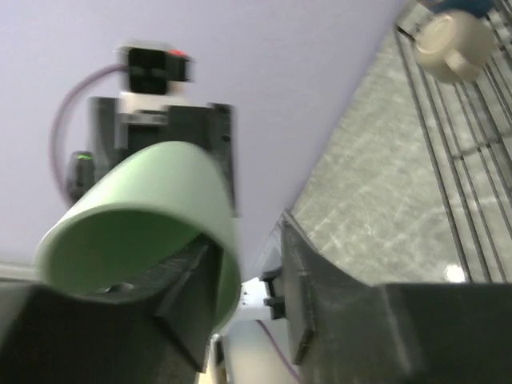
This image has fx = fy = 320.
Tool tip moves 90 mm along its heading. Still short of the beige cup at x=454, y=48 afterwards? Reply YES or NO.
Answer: YES
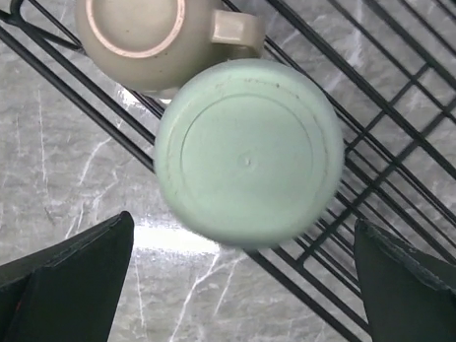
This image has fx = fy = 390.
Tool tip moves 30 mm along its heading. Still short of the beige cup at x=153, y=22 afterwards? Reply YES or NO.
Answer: YES
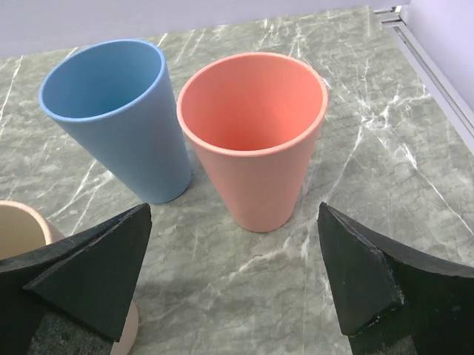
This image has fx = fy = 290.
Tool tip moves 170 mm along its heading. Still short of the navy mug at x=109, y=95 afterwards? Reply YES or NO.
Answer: NO
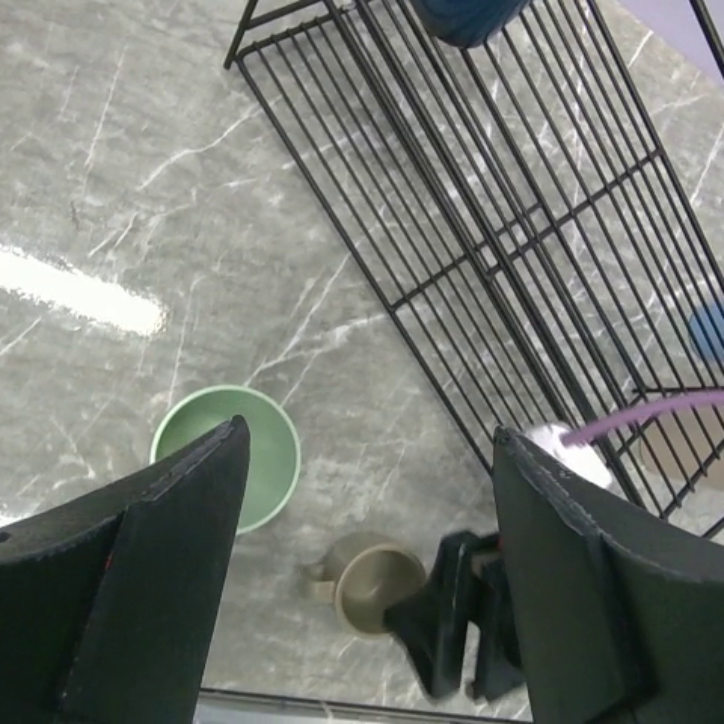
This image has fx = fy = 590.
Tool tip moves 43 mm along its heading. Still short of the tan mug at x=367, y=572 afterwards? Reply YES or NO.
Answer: YES
